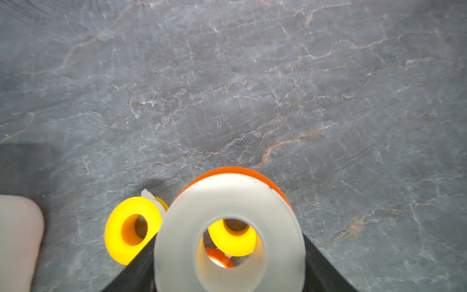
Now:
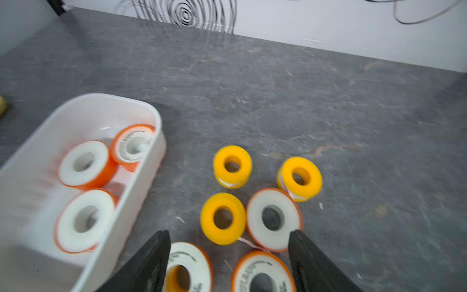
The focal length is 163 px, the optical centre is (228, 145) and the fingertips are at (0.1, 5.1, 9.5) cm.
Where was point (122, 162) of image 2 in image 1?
out of view
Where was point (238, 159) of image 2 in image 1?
[144, 217]
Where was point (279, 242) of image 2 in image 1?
out of view
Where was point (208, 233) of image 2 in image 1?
out of view
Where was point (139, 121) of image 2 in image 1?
out of view
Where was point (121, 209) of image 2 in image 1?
out of view
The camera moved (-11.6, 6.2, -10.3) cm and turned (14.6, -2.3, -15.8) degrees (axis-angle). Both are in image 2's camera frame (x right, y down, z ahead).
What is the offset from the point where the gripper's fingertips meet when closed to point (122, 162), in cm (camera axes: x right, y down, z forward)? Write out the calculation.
Same point in image 1: out of view, so can't triangulate
Depth by eye ≈ 24.2 cm
Right of the camera = (x - centre x) · depth / focal length = (122 - 228) · 24.2 / 163 = -15.7 cm
Down from the camera = (y - centre y) · depth / focal length = (162 - 145) · 24.2 / 163 = 2.5 cm
From the fingertips = (right, down, depth) - fingertips = (-15.7, 2.5, 24.2) - (0.1, 5.1, 9.5) = (-15.8, -2.6, 14.7) cm
Between the fingers? no
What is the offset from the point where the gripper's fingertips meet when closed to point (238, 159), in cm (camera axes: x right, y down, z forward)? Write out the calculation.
Same point in image 1: (144, 217)
Lens distortion: small
With the camera's turn undone = (144, 217) rotated by (-14.6, 2.3, 15.8) degrees = (117, 241)
Parallax in x = 117 - 238 = -121 px
Pixels from centre = 117 - 228 = -111 px
Depth = (focal length · move right - pixels from centre · move ahead) / parallax = (163 · (-11.6) - (-111) · (-10.3)) / (-121) = (-1890.8 - 1143.3) / (-121) = -3034.1 / (-121) = 25.1 cm
Right of the camera ≈ 1.6 cm
Down from the camera ≈ 2.0 cm
From the fingertips = (right, down, depth) - fingertips = (1.6, 2.0, 25.1) - (0.1, 5.1, 9.5) = (1.5, -3.1, 15.6) cm
Between the fingers? no
